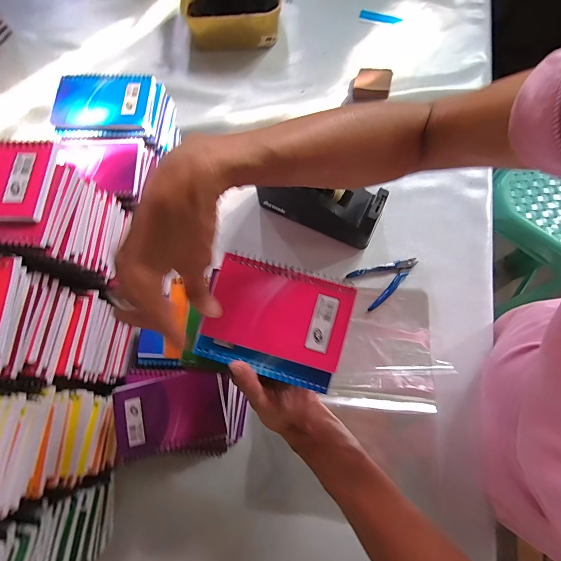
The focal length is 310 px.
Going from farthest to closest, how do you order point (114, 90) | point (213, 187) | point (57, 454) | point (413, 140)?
1. point (114, 90)
2. point (57, 454)
3. point (413, 140)
4. point (213, 187)

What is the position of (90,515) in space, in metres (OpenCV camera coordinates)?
(-0.237, 0.293, 0.391)

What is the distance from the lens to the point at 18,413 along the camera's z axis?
27.4 cm

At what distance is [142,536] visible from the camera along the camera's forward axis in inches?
17.04

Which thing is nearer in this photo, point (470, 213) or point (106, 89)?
point (106, 89)

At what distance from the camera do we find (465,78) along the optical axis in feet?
2.055

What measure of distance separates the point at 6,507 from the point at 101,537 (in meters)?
0.210

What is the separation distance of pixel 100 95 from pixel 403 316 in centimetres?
55.1

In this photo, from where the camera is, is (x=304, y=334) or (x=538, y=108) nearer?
(x=538, y=108)

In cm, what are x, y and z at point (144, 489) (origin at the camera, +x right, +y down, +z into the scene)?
(-19.3, 29.6, 44.3)

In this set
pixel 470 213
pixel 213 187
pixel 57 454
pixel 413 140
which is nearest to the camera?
pixel 213 187

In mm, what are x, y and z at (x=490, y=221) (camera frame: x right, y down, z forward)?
(359, -101, 534)

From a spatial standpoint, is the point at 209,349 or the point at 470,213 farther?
the point at 470,213

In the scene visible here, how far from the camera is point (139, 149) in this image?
418 millimetres

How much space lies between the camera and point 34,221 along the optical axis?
0.277 m

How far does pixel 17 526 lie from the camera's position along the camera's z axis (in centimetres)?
30.2

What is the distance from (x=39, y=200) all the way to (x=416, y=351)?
0.504 m

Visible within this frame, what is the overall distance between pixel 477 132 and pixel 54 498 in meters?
0.545

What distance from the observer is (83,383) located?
0.360 metres

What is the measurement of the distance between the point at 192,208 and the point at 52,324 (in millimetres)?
243

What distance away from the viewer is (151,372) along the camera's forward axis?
401 millimetres

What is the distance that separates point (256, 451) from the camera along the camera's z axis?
47.8 centimetres

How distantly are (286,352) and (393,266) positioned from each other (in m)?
0.305
